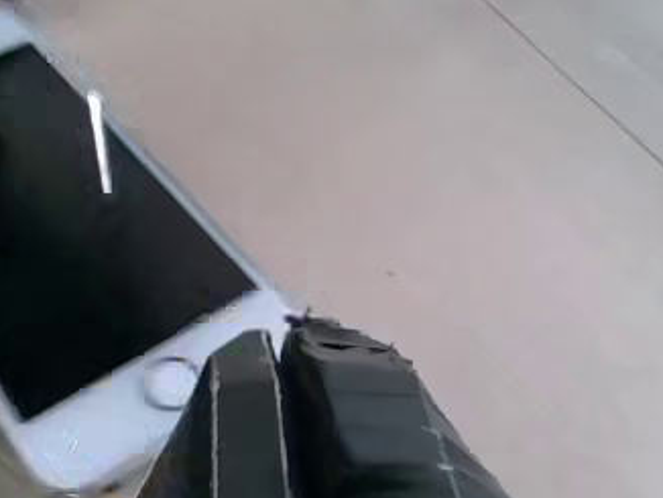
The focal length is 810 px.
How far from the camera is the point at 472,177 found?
207 mm

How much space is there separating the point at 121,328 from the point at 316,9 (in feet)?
0.40

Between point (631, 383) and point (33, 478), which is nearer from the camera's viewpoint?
point (33, 478)

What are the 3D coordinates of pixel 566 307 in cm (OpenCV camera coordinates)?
(5.2, 1.3, 18.9)

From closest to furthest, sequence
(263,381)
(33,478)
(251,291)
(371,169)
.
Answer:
(263,381)
(33,478)
(251,291)
(371,169)

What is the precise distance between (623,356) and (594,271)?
0.073 ft

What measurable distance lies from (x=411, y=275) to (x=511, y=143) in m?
0.05

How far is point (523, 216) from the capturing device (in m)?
0.20

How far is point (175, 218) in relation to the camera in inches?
6.75

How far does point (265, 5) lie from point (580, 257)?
10.9cm

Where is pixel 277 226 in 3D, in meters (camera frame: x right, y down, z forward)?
(-0.013, -0.005, 0.186)

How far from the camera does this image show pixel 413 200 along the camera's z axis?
0.653 ft

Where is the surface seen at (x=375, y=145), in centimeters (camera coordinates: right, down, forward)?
(1.0, -2.6, 20.7)

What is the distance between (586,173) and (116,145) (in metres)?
0.12

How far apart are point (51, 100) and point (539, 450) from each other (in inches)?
5.23

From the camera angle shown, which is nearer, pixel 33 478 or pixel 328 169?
pixel 33 478

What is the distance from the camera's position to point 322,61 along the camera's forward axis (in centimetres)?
22.1

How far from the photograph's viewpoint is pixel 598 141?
22.4 cm

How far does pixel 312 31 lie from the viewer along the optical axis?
228 mm

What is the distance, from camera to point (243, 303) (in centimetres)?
16.2

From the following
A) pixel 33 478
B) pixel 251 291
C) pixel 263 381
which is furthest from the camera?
pixel 251 291

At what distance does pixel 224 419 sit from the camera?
73 millimetres

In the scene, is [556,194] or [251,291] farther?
[556,194]
